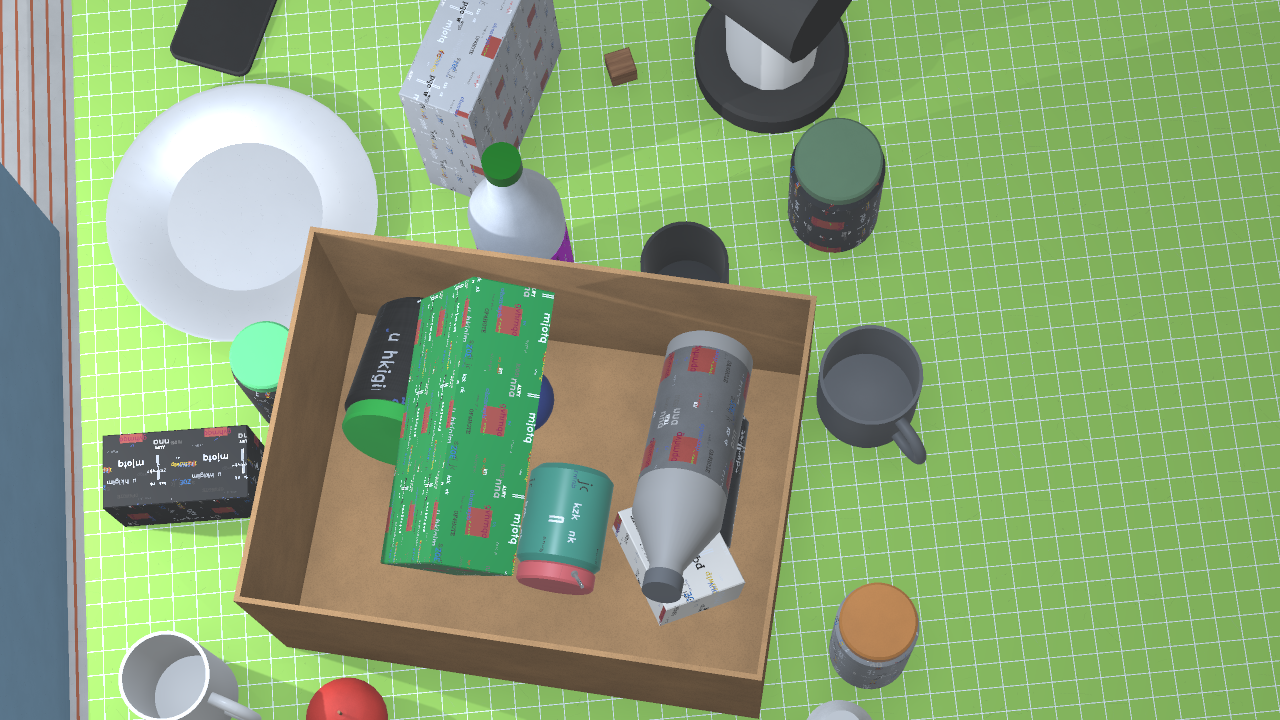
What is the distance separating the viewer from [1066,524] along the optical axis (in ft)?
6.501

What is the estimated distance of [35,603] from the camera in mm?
2791

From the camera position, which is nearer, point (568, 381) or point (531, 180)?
point (531, 180)

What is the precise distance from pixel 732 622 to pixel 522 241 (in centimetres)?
37.2

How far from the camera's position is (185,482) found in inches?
76.55

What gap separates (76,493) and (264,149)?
3.333 ft

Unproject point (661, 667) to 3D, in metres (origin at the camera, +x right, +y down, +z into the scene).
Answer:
(0.016, 0.228, 1.751)

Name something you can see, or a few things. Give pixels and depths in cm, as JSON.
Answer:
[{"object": "bottle", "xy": [689, 455], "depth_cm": 178.4}, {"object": "jar", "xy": [563, 527], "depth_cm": 192.3}]

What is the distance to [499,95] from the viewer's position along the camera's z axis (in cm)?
195.4

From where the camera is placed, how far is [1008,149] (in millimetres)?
2075

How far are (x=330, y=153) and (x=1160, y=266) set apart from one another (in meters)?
0.733

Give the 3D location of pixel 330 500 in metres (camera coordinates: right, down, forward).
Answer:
(-0.264, 0.120, 2.009)

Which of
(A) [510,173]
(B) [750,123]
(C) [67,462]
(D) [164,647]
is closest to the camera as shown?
(A) [510,173]

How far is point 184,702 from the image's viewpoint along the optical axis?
1966 mm

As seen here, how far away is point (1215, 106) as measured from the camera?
2.079 metres

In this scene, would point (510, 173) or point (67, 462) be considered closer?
point (510, 173)

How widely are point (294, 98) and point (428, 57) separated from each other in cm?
24.3

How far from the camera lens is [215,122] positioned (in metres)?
2.100
